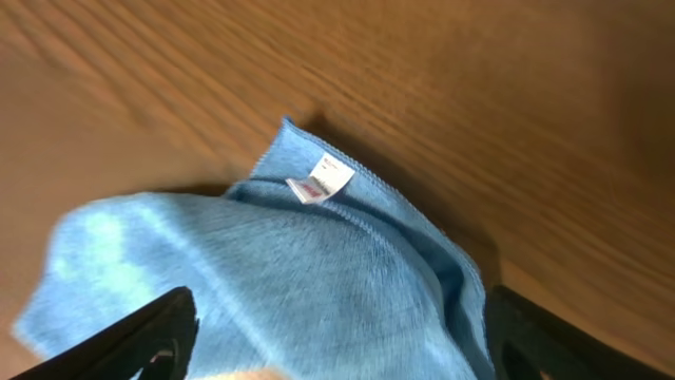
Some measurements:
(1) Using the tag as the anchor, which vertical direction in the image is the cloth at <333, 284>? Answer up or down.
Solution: down
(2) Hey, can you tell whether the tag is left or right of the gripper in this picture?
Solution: left
